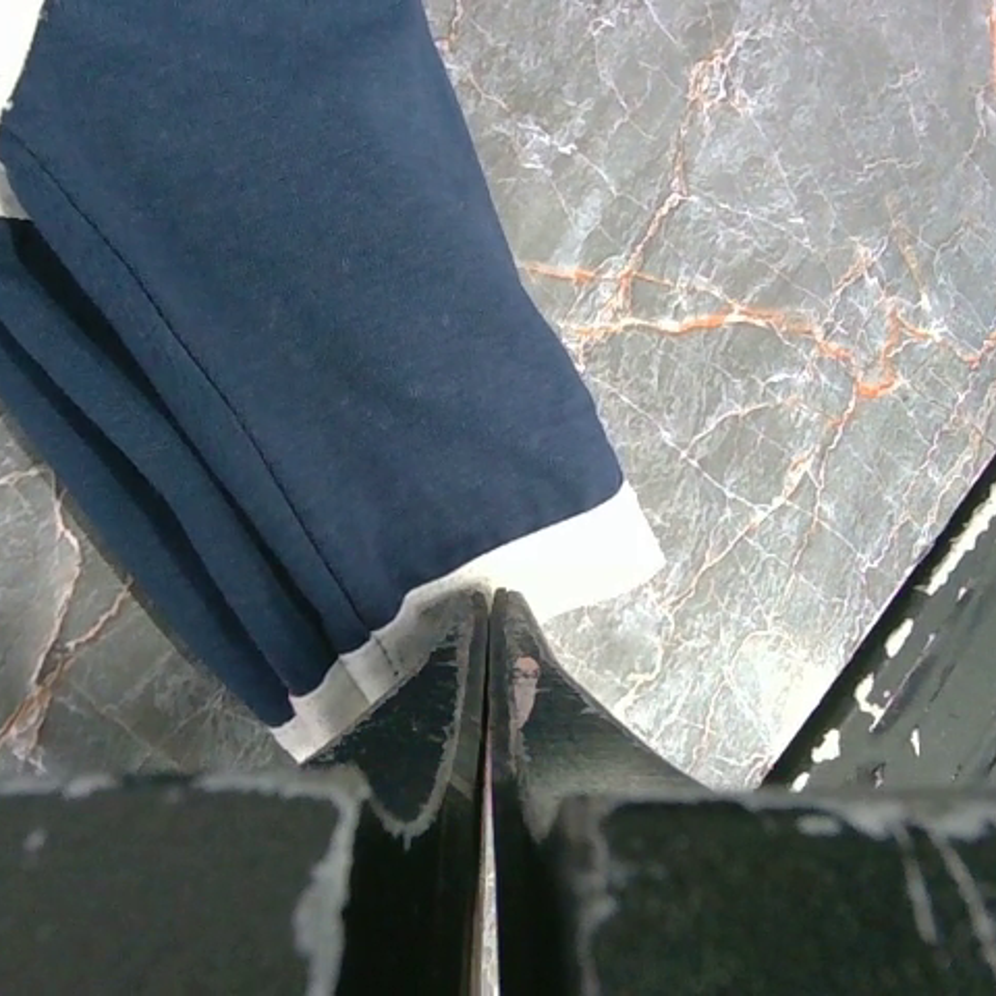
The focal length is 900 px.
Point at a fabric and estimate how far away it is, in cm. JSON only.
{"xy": [167, 185], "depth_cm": 12.9}
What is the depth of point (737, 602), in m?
0.190
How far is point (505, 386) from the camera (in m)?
0.150
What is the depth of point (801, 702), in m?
0.196
